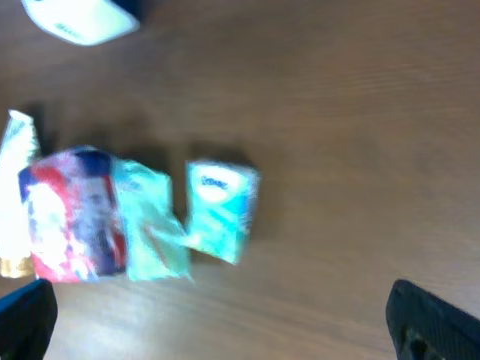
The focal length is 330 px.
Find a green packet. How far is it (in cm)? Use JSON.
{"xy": [158, 256], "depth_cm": 29.4}
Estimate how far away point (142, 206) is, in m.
0.294
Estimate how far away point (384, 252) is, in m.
0.229
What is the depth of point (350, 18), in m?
0.224
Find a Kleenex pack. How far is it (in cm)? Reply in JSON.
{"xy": [223, 183], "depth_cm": 25.4}
